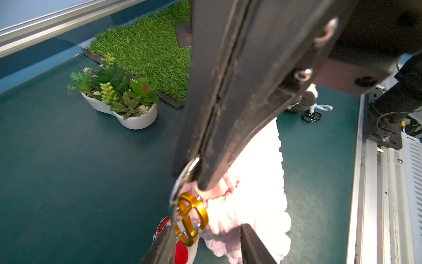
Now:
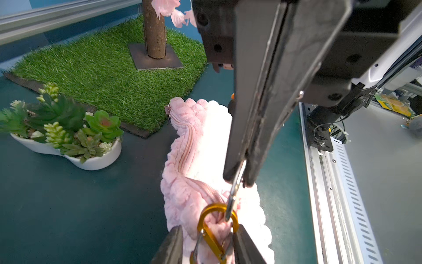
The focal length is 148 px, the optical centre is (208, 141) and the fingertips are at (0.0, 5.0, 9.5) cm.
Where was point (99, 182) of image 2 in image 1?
[136, 140]
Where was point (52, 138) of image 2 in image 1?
[105, 96]
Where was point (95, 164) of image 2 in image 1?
[135, 123]
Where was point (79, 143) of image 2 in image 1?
[124, 103]
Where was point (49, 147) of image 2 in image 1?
[104, 105]
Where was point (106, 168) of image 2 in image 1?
[143, 129]
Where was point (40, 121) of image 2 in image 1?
[98, 82]
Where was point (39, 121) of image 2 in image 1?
[98, 82]
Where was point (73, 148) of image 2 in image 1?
[119, 106]
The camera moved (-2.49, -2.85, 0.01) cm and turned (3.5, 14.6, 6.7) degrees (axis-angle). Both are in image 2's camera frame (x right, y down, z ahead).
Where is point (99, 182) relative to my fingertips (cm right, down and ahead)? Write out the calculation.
Match in image 1: (136, 140)
Lens distortion: small, but non-square pixels can throw off triangulation
Depth ≈ 23.5 cm
Right of the camera ≈ -17.4 cm
Down from the camera ≈ 6.1 cm
From the fingertips = (right, down, depth) − fingertips = (-17.4, 6.1, 23.5) − (0.0, 5.0, 9.5) = (-17.4, 1.1, 14.0) cm
Between the fingers? no
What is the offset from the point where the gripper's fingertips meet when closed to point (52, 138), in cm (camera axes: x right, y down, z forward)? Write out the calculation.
Match in image 1: (105, 96)
Lens distortion: small, but non-square pixels can throw off triangulation
Depth ≈ 19.2 cm
Right of the camera = (x − centre x) × depth / focal length = (52 − 208) × 19.2 / 148 = -20.2 cm
Down from the camera = (y − centre y) × depth / focal length = (138 − 141) × 19.2 / 148 = -0.4 cm
From the fingertips = (right, down, depth) − fingertips = (-20.2, -0.4, 19.2) − (0.0, 5.0, 9.5) = (-20.2, -5.4, 9.7) cm
Between the fingers? no
